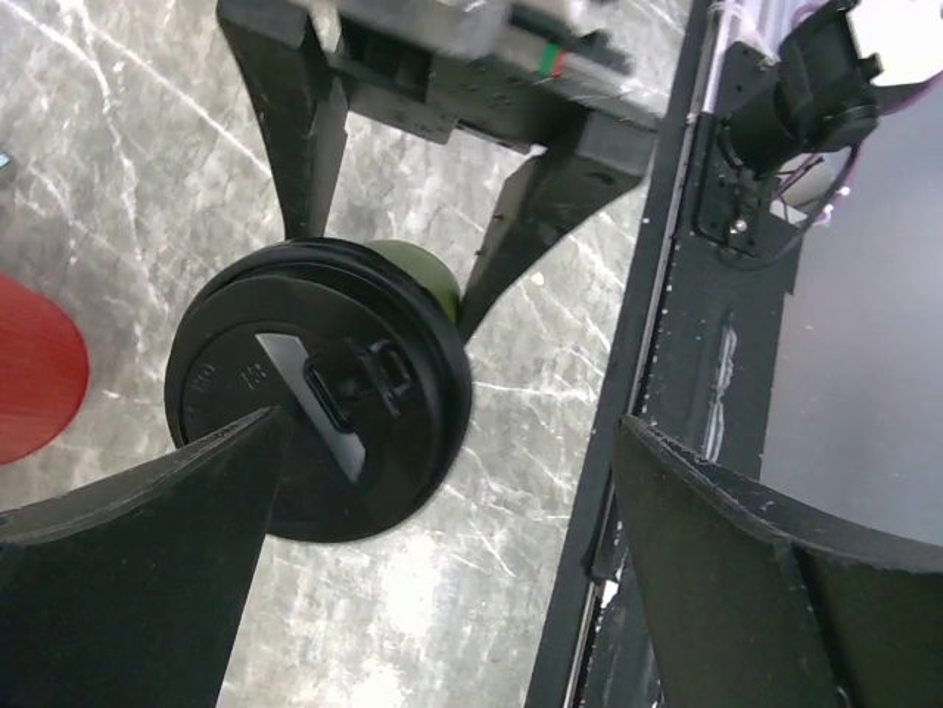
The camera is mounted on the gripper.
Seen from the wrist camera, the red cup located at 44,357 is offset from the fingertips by 0.207 metres to the left.
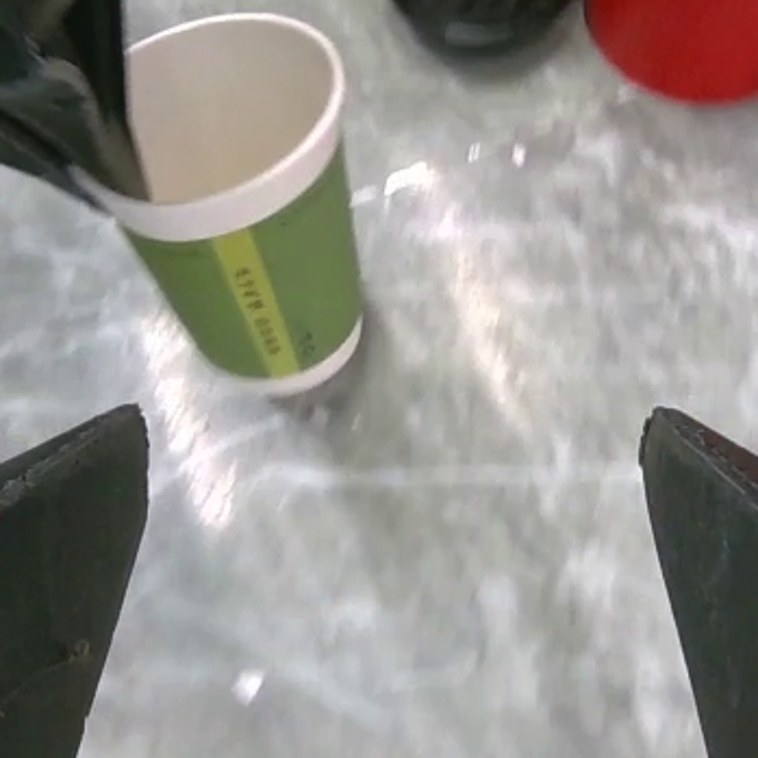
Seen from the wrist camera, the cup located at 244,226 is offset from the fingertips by 0.047 metres to the left.
